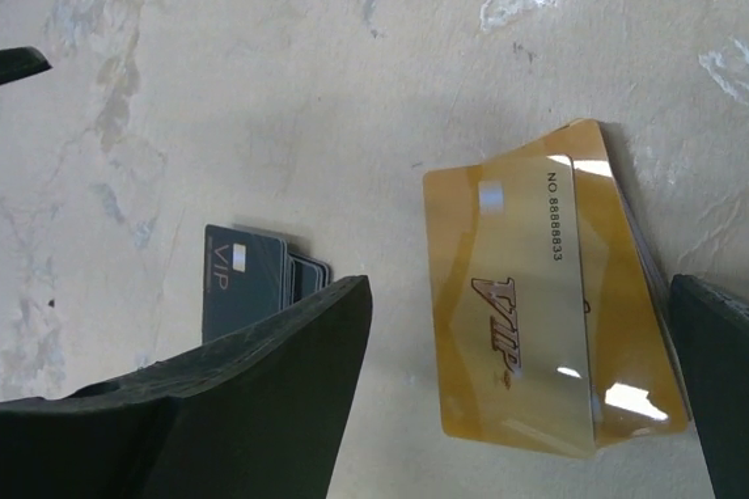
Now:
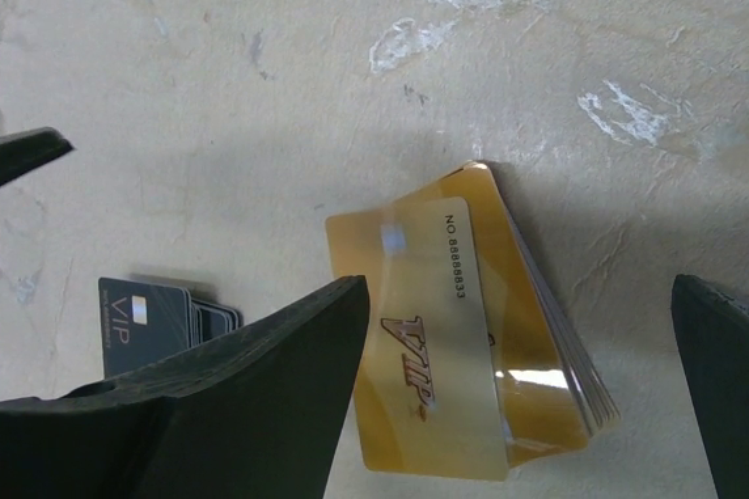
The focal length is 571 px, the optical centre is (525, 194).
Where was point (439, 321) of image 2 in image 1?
[532, 284]
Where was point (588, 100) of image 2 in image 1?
[710, 58]
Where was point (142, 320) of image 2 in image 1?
[240, 267]
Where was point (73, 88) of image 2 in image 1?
[199, 47]
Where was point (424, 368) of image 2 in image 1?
[513, 333]
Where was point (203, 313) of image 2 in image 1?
[297, 265]
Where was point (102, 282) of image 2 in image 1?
[209, 229]
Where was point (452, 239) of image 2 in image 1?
[553, 198]
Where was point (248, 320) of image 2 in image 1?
[338, 275]
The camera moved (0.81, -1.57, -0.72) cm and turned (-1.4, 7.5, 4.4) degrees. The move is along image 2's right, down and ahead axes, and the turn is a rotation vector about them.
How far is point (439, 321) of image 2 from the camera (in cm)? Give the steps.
Same point in image 1: (532, 284)
Lens distortion: small
With the camera's turn undone = (532, 284) rotated by (1.4, -7.5, -4.4) degrees = (464, 272)
Shift in y = 272 − 321 = -49 px
Pixels from centre = 272 − 194 = 78 px
Depth = (focal length × move down − pixels from centre × move ahead) ÷ shift = (571 × (-1.57) − 78 × (-0.72)) ÷ (-49) = (-896.47 − (-56.16)) ÷ (-49) = -840.31 ÷ (-49) = 17.1 cm
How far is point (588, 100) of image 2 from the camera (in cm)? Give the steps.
Same point in image 1: (710, 58)
Lens distortion: small
With the camera's turn undone = (710, 58) rotated by (1.4, -7.5, -4.4) degrees = (620, 37)
Shift in y = 37 − 100 = -63 px
Pixels from centre = 37 − 194 = -157 px
Depth = (focal length × move down − pixels from centre × move ahead) ÷ shift = (571 × (-1.57) − (-157) × (-0.72)) ÷ (-63) = (-896.47 − 113.04) ÷ (-63) = -1009.51 ÷ (-63) = 16.0 cm
